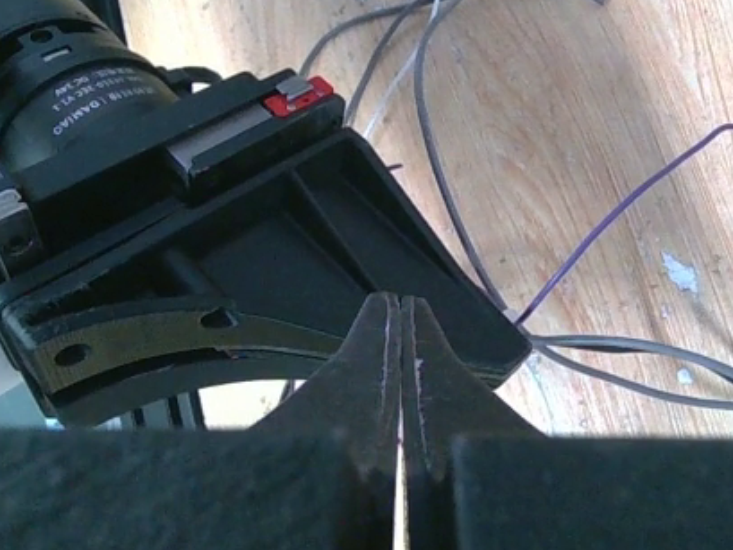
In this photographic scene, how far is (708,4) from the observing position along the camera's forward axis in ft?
0.763

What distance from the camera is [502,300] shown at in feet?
0.914

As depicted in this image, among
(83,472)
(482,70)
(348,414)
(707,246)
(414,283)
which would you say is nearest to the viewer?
(83,472)

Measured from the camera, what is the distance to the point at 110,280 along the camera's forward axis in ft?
0.536

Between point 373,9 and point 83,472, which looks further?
point 373,9

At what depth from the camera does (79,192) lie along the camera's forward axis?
0.528ft

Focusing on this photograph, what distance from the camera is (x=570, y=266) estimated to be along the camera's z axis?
0.859ft

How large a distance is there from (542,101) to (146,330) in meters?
0.177

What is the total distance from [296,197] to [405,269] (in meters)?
0.034

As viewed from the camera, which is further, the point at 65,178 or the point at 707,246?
the point at 707,246

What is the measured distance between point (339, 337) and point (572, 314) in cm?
12.0

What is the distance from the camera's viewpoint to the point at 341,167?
7.68 inches

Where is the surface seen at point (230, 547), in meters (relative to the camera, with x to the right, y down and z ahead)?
(-0.006, 0.012, 0.032)

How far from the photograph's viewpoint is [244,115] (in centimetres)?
18.1

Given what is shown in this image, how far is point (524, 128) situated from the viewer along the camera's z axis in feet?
0.899

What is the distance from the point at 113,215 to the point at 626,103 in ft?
0.594

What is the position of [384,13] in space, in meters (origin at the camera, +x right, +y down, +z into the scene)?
(0.008, -0.119, 0.314)

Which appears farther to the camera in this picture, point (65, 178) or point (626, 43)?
point (626, 43)

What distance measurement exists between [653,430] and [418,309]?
0.495 ft

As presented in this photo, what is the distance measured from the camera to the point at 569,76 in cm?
26.3

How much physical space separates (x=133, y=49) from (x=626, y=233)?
1.032ft

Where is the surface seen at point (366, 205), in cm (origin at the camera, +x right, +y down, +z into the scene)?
(0.0, -1.9, 19.5)

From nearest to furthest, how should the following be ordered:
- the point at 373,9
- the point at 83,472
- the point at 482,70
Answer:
1. the point at 83,472
2. the point at 482,70
3. the point at 373,9
